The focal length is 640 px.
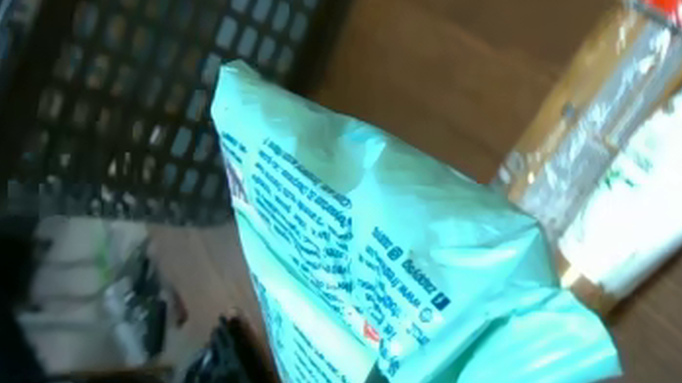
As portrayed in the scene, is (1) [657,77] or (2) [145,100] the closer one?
(1) [657,77]

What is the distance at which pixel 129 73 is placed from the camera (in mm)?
557

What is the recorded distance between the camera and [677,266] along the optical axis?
347mm

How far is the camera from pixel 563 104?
1.289ft

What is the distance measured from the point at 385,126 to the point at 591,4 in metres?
0.215

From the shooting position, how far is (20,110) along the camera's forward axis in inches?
20.27

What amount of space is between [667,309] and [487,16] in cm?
28.3

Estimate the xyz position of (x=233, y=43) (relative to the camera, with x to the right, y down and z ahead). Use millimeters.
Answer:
(-98, -139, 608)

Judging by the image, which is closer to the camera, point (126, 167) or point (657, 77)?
point (657, 77)

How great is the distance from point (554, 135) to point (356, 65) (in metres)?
0.295

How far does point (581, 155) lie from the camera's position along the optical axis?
37.5 cm

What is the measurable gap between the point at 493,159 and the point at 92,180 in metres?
0.340

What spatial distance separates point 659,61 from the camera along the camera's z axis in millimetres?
351

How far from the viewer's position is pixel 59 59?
517 mm

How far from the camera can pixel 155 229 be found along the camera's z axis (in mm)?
901

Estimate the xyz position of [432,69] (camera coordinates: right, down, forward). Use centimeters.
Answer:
(8.3, -10.9, 55.4)

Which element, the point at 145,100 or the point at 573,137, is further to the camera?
the point at 145,100
